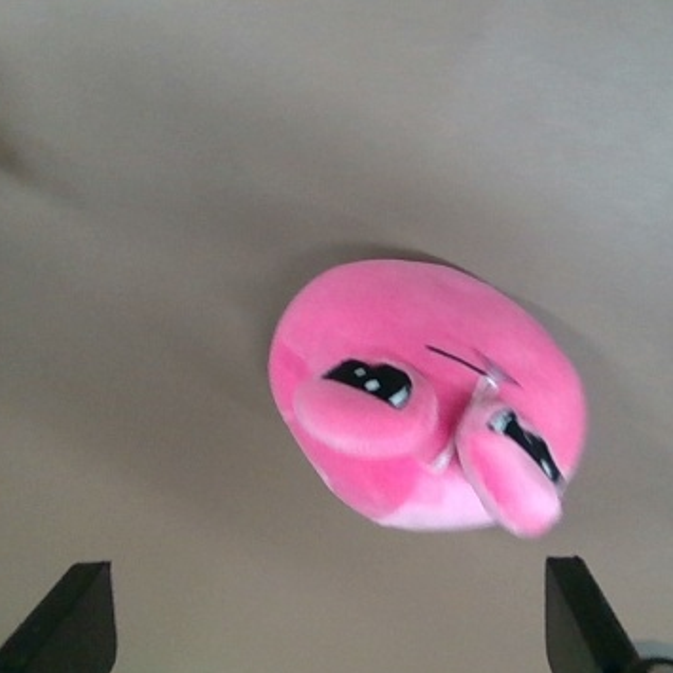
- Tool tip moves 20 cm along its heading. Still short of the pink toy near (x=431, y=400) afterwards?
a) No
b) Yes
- a)
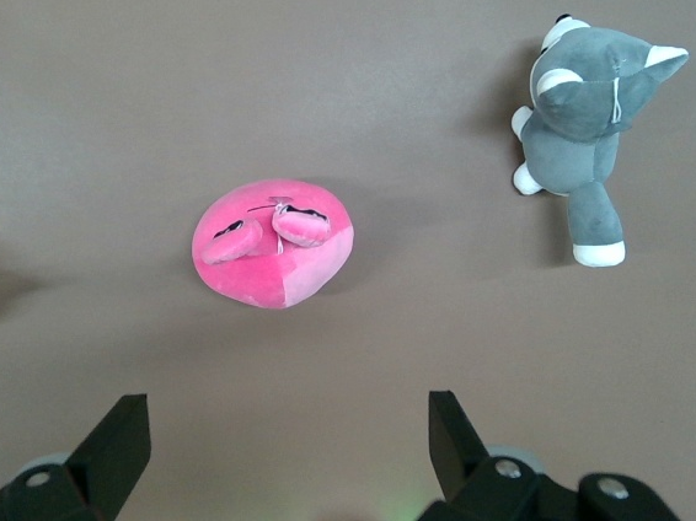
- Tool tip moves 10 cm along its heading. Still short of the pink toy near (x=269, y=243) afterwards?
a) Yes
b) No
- a)
